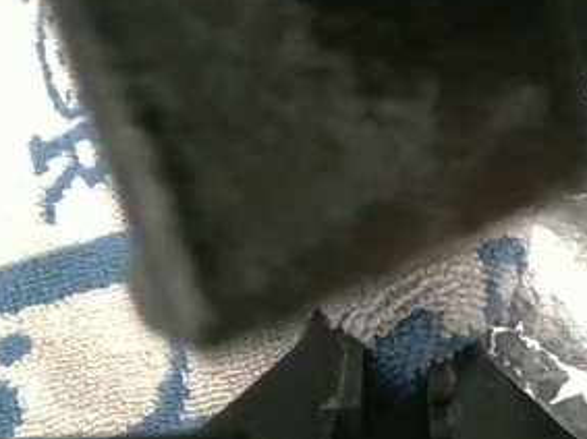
- Checking: how far is point (46,63) from point (231,419)?
A. 0.109 m
B. 0.051 m
C. 0.492 m
D. 0.231 m
- A
- Between point (5,276) and point (231,419), which is nearer the lens?
A. point (5,276)
B. point (231,419)
- B
- How far off is point (32,411) from whoever took this picture?
A. 0.165 m
B. 0.084 m
C. 0.042 m
- A
- Report the point-to-point distance between point (32,411) and point (5,276).
A. 0.027 m
B. 0.049 m
- A
- Is point (544,421) farther from the camera than point (46,63)?
A. No
B. Yes
- A
- From the camera's point of view, is point (480,326) or point (581,228) farther away?
A. point (480,326)
B. point (581,228)
- B
